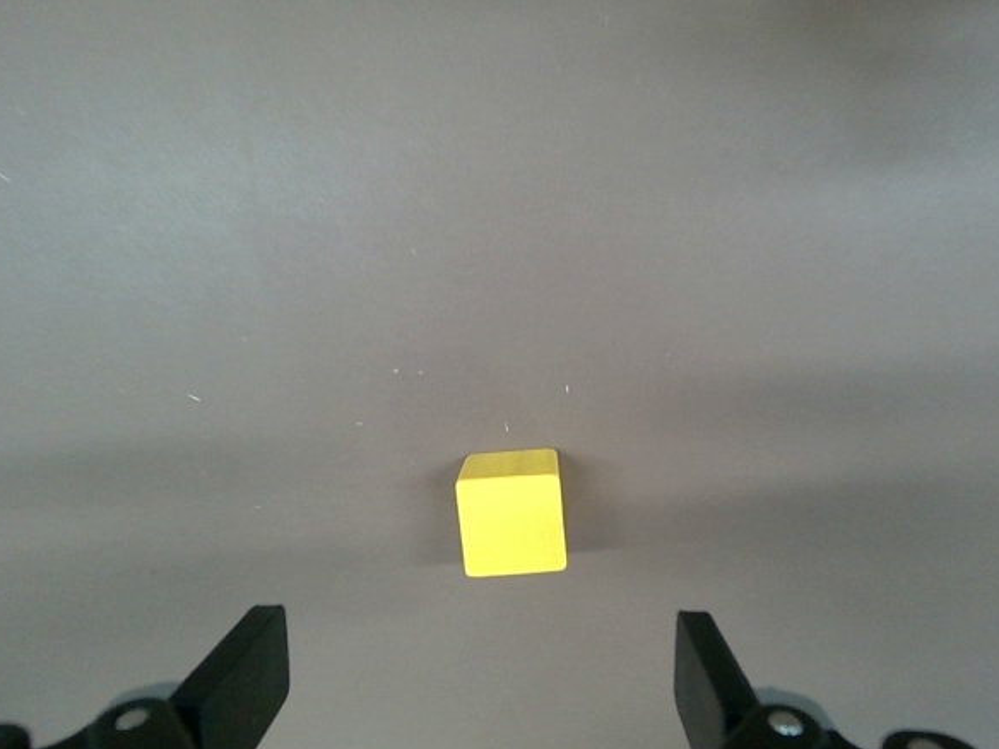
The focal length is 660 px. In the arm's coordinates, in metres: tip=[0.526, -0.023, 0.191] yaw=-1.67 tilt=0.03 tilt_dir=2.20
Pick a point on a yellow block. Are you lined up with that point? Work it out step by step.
Yellow block: pixel (505, 489)
Where the gripper would land: (512, 466)
Gap right in the image ≈ -0.002 m
Gap up in the image ≈ -0.009 m
Image right, in the arm's axes = (cos(yaw), sin(yaw)) = (cos(-1.67), sin(-1.67)) = (-0.099, -0.995)
Image up, in the arm's axes = (-sin(yaw), cos(yaw)) = (0.995, -0.099)
Move = gap right * image right + gap up * image up = -0.002 * (-0.099, -0.995) + (-0.009) * (0.995, -0.099) = (-0.009, 0.003) m
Target = tip + move = (0.526, -0.023) + (-0.009, 0.003) = (0.517, -0.020) m
Distance to move = sqrt((-0.009)^2 + 0.003^2) = 0.009 m
Lined up (within 0.02 m)? 0.009 < 0.02, so yes
